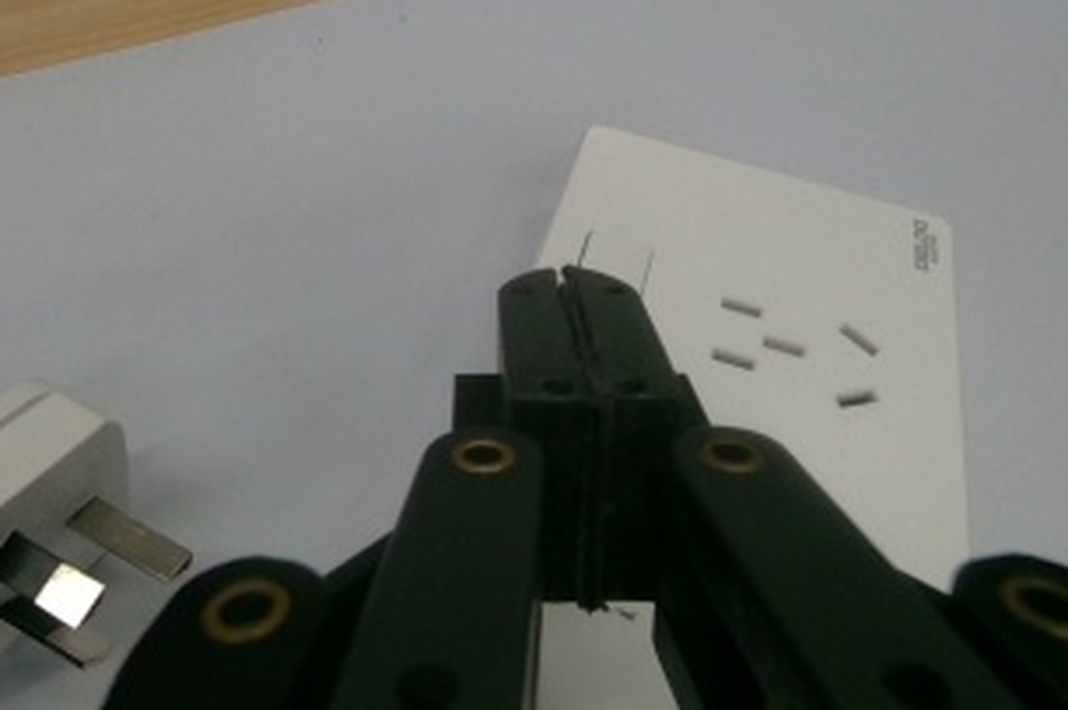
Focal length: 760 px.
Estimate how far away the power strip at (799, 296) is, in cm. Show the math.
Real size ≈ 9.5 cm
Opposite edges: (593, 134), (961, 425)
Size in the image = √((961 - 593)² + (425 - 134)²) = 469 px
Distance from the camera = focal length × real size / size in the image = 760 × 9.5 / 469 = 15.4 cm
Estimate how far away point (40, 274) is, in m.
0.18
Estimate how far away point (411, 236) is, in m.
0.19
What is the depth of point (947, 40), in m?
0.25
